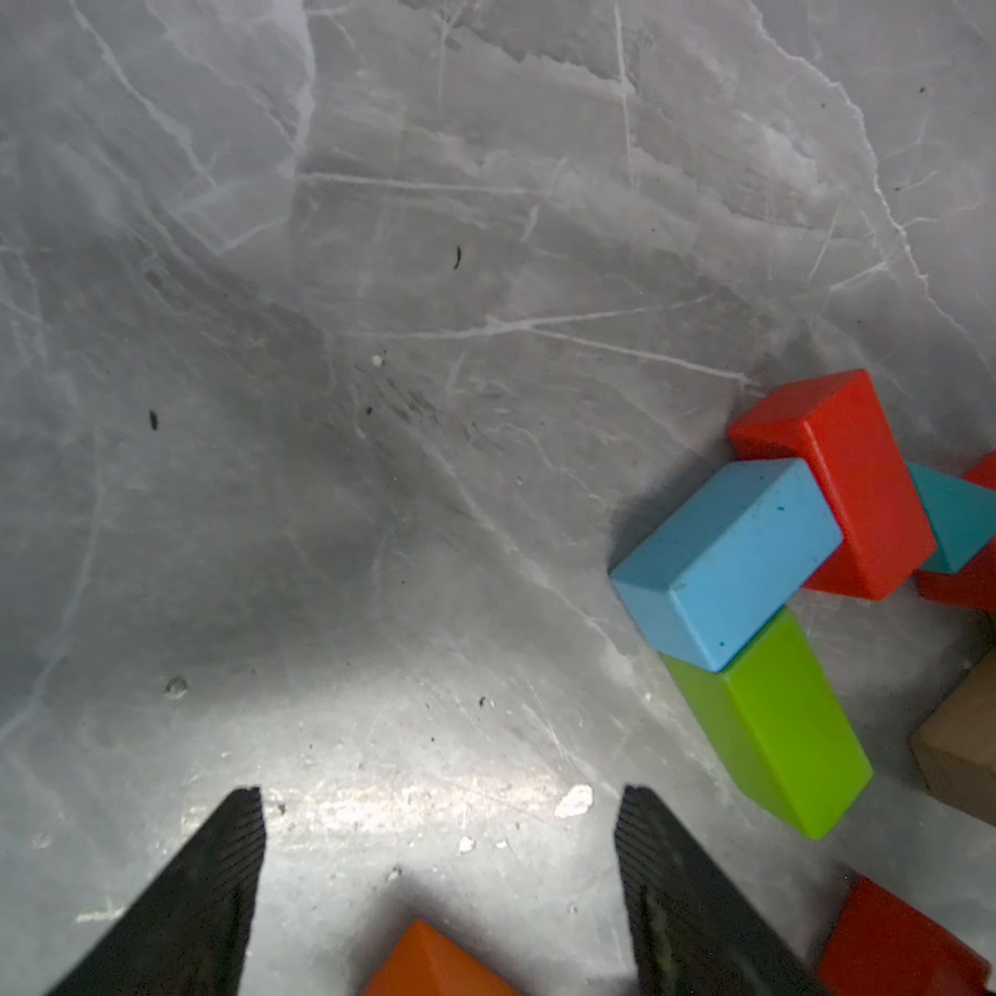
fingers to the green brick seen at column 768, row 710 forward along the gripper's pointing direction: 5.2 cm
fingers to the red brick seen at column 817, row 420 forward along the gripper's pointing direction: 8.9 cm
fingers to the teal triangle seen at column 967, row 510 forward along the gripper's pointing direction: 9.3 cm
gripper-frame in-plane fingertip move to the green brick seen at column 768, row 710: right: 8.6 cm and down: 3.2 cm
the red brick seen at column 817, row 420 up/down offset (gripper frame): up: 3.5 cm
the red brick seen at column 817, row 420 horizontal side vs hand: right
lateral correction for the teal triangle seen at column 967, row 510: right
